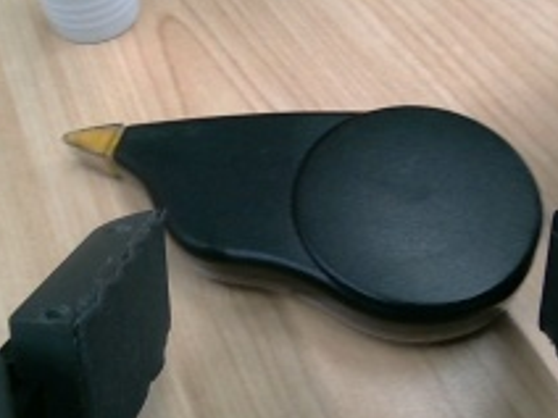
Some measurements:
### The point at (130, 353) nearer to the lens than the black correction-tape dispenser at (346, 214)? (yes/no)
Yes.

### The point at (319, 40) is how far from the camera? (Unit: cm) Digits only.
15.9

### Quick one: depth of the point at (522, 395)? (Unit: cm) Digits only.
10.4

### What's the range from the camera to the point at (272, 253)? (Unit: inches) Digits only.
4.2

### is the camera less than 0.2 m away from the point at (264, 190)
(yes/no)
Yes.

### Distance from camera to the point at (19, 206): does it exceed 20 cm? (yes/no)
No.

